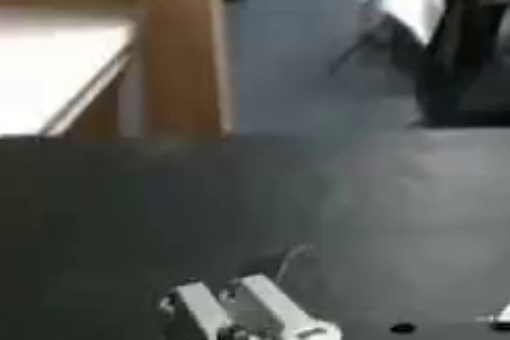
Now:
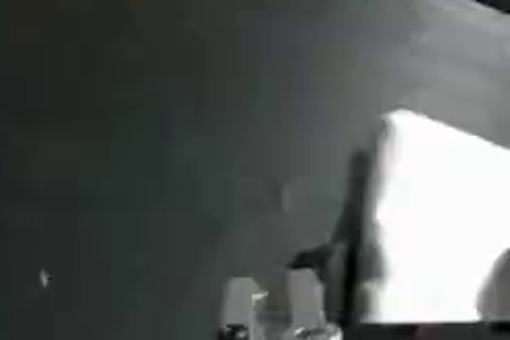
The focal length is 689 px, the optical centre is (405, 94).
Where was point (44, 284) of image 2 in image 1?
out of view
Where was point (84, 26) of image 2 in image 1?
out of view
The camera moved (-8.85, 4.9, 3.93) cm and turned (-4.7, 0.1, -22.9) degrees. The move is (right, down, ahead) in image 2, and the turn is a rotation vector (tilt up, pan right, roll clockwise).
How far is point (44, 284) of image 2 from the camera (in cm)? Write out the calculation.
Match in image 1: out of view, so can't triangulate
Depth ≈ 18.1 cm
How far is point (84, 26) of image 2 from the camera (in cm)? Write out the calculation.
Match in image 1: out of view, so can't triangulate
Depth ≈ 30.2 cm
